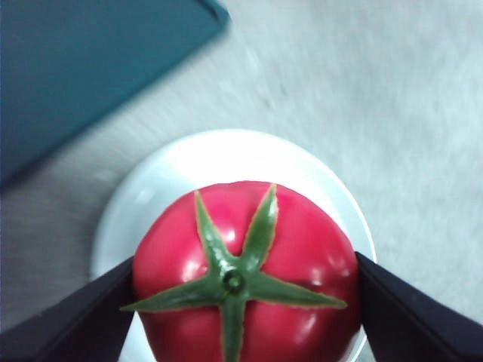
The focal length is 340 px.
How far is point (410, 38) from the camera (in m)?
0.391
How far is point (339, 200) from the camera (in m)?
0.267
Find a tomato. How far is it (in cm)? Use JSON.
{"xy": [245, 271], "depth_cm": 10.4}
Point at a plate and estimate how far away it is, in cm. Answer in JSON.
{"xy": [210, 157], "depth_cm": 26.2}
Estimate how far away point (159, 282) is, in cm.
10.7
